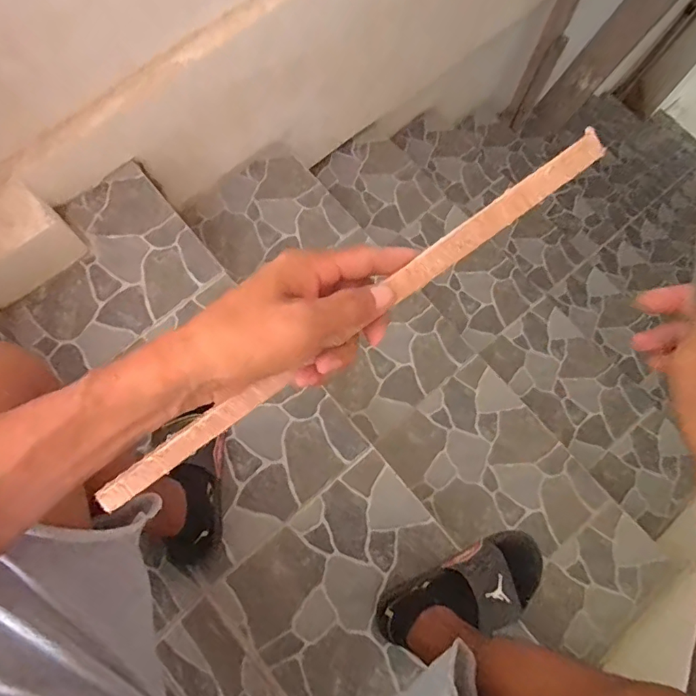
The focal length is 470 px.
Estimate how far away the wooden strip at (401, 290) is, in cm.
28.4
